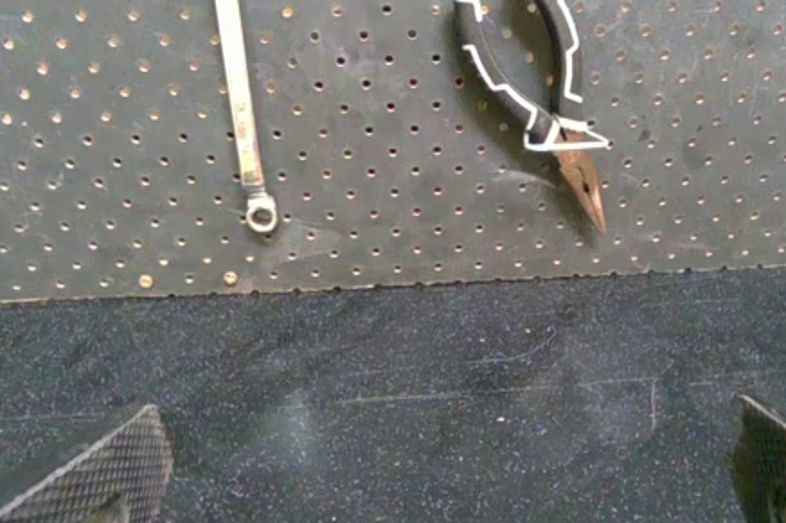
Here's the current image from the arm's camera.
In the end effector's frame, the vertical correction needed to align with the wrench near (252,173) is 2.0 inches down.
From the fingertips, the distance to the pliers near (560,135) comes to 10.3 inches.
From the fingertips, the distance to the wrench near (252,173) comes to 10.7 inches.
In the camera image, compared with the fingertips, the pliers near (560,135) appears higher.
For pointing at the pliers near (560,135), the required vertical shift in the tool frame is down.
